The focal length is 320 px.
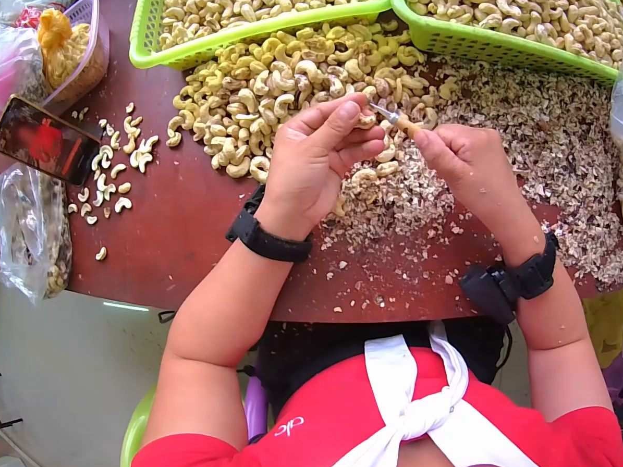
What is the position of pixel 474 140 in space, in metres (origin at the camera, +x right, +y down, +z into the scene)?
(0.124, -0.068, 0.213)

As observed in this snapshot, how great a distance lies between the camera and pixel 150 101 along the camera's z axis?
0.378m

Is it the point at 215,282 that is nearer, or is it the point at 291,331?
the point at 215,282

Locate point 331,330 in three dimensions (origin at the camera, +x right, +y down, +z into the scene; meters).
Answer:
(0.025, 0.120, 0.386)

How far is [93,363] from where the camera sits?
36.16 inches

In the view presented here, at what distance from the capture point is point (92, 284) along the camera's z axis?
14.77 inches

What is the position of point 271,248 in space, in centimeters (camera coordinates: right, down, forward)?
(-3.3, 1.3, 26.4)

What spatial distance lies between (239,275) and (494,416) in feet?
0.805

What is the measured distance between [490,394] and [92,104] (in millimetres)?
638

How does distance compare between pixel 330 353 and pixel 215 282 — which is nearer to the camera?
pixel 215 282

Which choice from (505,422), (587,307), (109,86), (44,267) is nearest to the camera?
(505,422)

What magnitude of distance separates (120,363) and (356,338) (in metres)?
0.977

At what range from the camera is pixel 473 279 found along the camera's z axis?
10.75 inches

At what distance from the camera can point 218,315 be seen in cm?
27.8

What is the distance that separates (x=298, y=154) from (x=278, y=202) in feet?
0.133

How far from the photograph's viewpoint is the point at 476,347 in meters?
0.403

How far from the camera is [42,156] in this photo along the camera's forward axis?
1.014ft

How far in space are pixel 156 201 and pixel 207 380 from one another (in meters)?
0.227

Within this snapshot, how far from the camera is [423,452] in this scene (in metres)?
0.201

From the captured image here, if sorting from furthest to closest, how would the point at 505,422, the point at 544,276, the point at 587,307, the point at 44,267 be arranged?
1. the point at 587,307
2. the point at 44,267
3. the point at 544,276
4. the point at 505,422

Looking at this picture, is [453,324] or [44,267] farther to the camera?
[453,324]

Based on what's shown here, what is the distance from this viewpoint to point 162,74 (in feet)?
1.253

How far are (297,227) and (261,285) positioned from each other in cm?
6.2
